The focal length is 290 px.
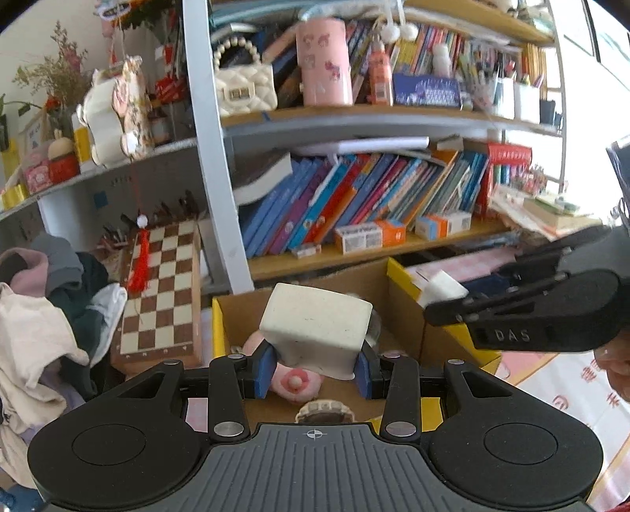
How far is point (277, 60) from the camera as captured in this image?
43.5 centimetres

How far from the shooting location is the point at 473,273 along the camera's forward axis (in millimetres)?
552

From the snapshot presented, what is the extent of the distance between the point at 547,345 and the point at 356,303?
93mm

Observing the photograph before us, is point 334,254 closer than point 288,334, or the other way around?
point 288,334

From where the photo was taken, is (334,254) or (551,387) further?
(334,254)

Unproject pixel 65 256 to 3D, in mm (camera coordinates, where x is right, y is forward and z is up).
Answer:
(-440, 376, 28)

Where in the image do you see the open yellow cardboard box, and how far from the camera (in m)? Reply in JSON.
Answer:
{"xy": [406, 276], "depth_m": 0.350}

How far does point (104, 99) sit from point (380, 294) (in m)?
0.49

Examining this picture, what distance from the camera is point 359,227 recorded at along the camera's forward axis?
60.3 centimetres

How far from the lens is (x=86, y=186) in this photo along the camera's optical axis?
0.59 meters

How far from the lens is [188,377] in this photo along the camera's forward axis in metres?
0.09

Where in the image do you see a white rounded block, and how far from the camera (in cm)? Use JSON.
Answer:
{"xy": [315, 323], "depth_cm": 12.6}

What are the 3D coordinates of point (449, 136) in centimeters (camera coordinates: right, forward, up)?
(37.7, 71.2, 38.3)

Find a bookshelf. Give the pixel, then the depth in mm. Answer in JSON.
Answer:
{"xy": [354, 205], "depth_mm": 609}

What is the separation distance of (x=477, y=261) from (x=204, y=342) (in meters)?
0.58

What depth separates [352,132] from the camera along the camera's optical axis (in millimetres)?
688

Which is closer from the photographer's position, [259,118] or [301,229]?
[259,118]

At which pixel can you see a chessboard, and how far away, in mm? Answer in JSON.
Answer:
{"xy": [162, 292], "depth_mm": 421}

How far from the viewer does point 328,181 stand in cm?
57.5

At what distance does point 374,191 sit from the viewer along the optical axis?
0.61 meters

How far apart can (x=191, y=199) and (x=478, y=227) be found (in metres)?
0.70
